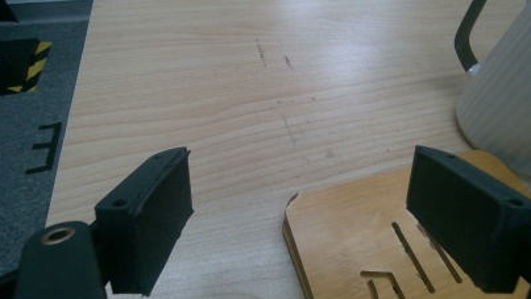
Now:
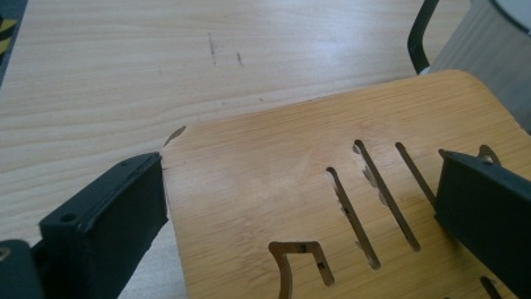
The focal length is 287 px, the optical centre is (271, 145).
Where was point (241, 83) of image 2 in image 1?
[293, 84]
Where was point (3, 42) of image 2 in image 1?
[38, 63]
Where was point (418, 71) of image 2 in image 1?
[466, 69]
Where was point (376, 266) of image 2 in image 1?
moved
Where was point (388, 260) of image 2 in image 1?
moved
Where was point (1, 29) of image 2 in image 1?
[38, 51]
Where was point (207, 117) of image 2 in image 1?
[264, 115]
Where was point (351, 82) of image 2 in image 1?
[397, 81]
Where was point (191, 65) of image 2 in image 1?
[243, 68]
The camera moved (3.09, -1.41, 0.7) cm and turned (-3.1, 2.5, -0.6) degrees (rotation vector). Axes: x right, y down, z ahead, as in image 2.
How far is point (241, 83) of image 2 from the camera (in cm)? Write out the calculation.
Same point in image 1: (293, 84)
Lens distortion: small
Corrected for the turn = (293, 84) rotated by (3.1, -2.5, 0.6) degrees = (281, 68)
Shift in x = 281 - 241 = 40 px
Pixels from centre = 281 - 271 = 10 px
Depth = (focal length × move right - pixels from centre × move ahead) / shift = (287 × 3.09 - 10 × 0.7) / 40 = (886.83 - 7) / 40 = 879.83 / 40 = 22.0 cm
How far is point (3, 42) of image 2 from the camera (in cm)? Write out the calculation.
Same point in image 1: (38, 63)
Lens distortion: small
Corrected for the turn = (38, 63) rotated by (3.1, -2.5, 0.6) degrees = (13, 40)
Shift in x = 13 - 3 = 10 px
Pixels from centre = 13 - 271 = -258 px
Depth = (focal length × move right - pixels from centre × move ahead) / shift = (287 × 3.09 - (-258) × 0.7) / 10 = (886.83 - (-180.6)) / 10 = 1067.43 / 10 = 106.7 cm
